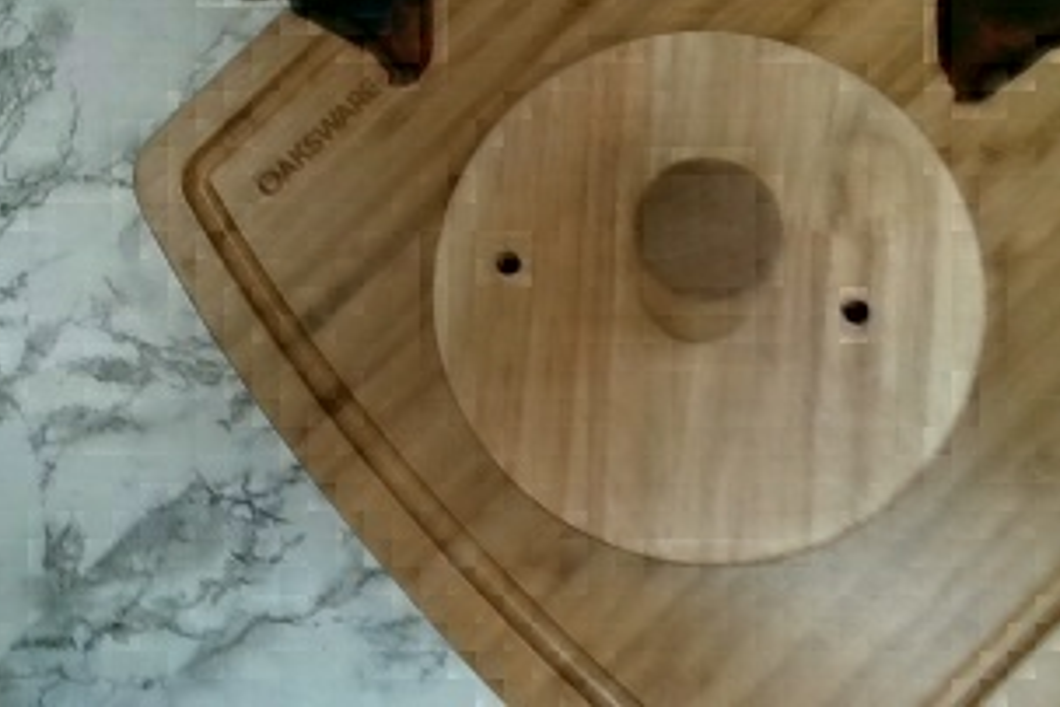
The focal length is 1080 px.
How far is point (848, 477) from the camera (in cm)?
27.0
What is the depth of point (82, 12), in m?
0.383
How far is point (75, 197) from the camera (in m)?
0.369
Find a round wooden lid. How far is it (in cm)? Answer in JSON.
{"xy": [711, 260], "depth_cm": 21.9}
